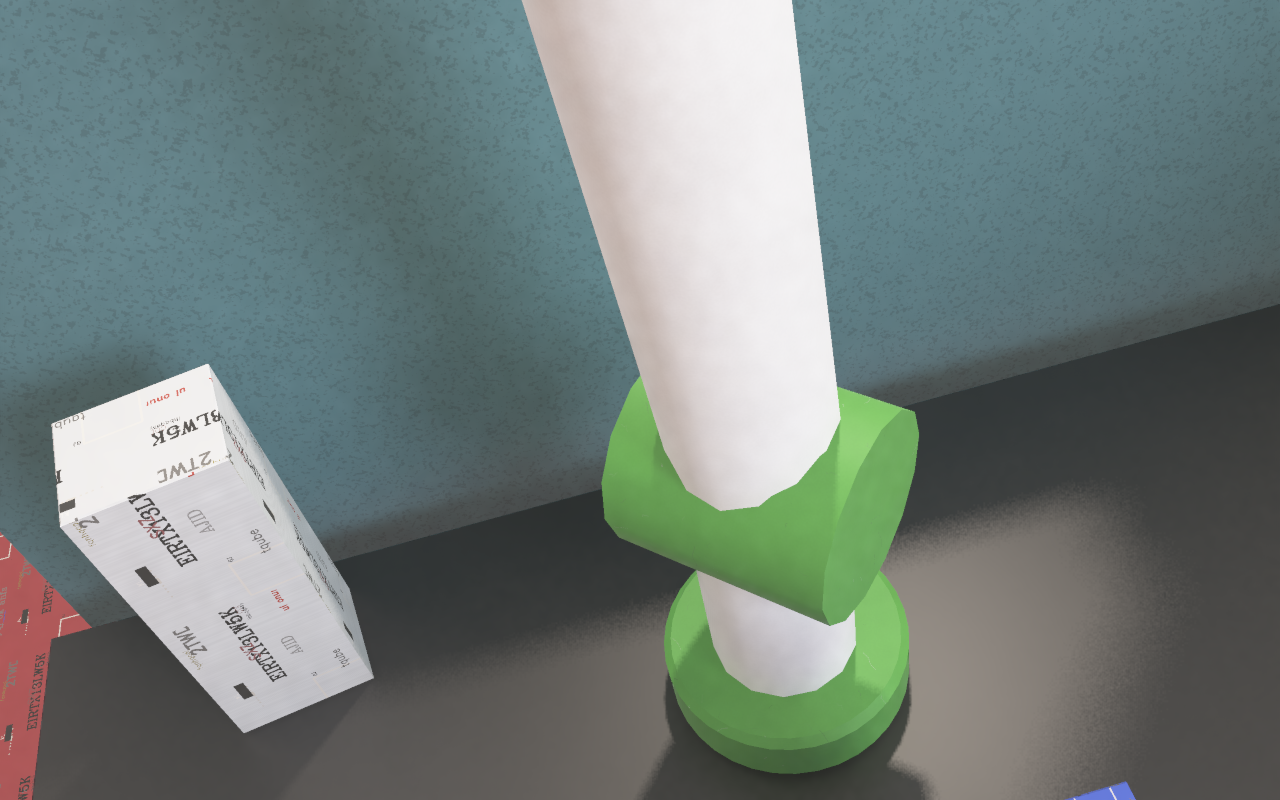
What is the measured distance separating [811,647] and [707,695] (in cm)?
6.8

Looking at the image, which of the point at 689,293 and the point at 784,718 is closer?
the point at 689,293

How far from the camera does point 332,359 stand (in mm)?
698

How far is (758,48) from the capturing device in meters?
0.327

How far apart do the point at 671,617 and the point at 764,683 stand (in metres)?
0.067

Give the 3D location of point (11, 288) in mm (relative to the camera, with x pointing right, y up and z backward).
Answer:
(-311, 55, -618)

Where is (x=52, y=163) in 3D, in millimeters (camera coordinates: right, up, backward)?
(-269, 108, -574)

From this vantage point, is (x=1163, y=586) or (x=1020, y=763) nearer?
(x=1020, y=763)

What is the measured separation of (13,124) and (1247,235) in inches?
27.52

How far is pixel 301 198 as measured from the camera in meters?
0.616

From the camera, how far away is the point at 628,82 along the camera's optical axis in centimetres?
32.4

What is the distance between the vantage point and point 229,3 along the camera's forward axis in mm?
536

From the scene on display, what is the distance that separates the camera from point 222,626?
0.615m

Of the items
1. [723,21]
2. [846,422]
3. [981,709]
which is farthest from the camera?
[981,709]

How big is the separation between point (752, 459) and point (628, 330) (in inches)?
2.67

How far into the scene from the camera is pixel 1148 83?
678mm

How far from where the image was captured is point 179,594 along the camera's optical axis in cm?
58.8

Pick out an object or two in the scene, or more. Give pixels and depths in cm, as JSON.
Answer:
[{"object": "box", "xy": [209, 547], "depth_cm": 57.4}]
